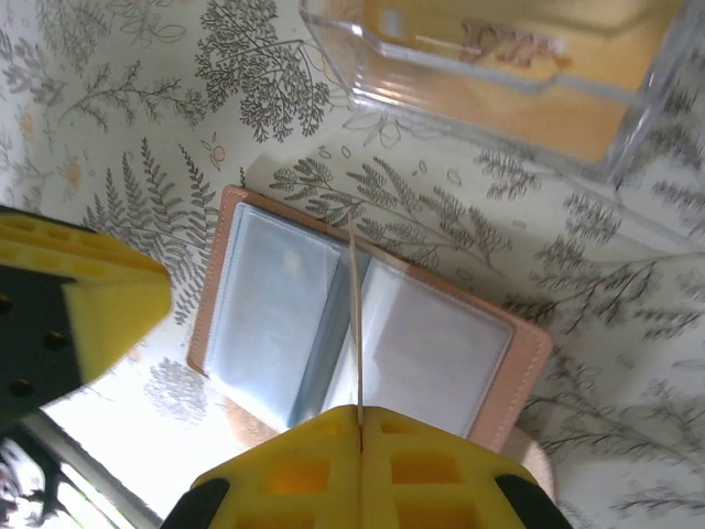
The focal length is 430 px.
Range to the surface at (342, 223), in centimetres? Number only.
18.8

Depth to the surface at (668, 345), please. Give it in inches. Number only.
5.4

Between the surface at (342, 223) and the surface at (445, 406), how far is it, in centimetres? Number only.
8.6

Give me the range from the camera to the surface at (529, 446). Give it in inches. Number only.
6.2

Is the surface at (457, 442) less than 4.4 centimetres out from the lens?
Nope.

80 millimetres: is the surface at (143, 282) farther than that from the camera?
Yep.

